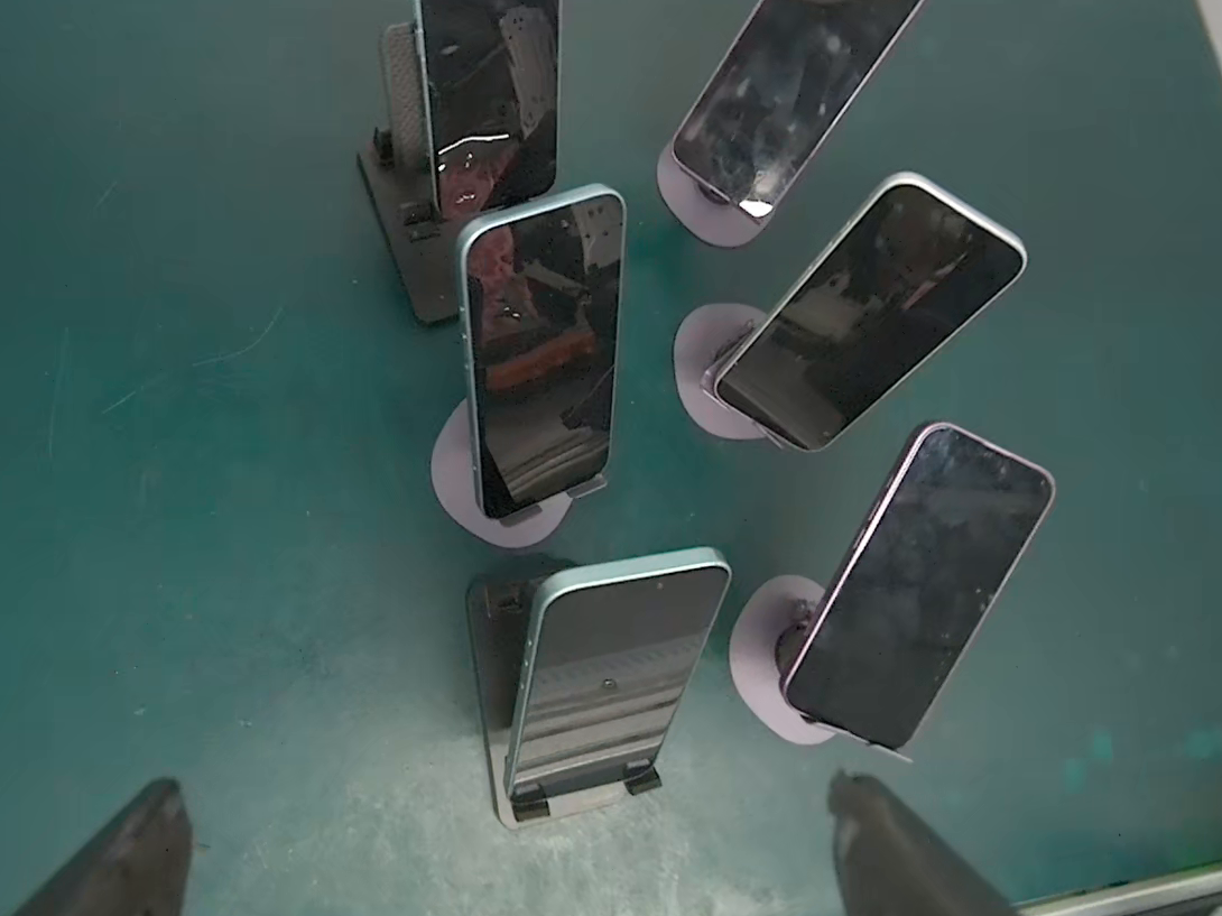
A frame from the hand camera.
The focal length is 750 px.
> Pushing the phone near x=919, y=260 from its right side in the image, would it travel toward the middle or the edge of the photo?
the middle
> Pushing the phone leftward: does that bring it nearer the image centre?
yes
